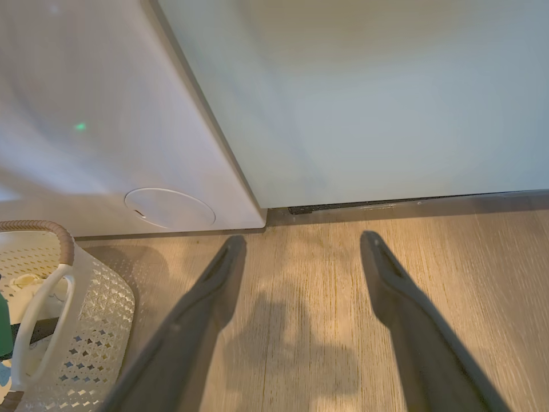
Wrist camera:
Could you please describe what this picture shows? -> A gripper's two dark fingers reach over a wood-look floor, in front of a white appliance and a pale blue panel, with a light-coloured basket holding some items at the left.
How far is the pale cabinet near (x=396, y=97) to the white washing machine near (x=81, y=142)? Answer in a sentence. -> The Euclidean distance from the pale cabinet near (x=396, y=97) to the white washing machine near (x=81, y=142) measures 27.9 cm.
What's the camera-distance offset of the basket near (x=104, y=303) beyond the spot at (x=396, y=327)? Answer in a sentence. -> With the spot at (x=396, y=327) set to zero depth, the basket near (x=104, y=303) sits at 27.4 cm.
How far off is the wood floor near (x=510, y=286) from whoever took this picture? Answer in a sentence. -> In camera coordinates, the wood floor near (x=510, y=286) has a depth of 31.2 cm.
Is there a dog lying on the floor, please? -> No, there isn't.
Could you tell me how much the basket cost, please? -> Sorry, the photo can't show its price.
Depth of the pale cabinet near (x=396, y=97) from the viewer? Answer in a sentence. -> The image puts the pale cabinet near (x=396, y=97) at a depth of 19.9 cm.
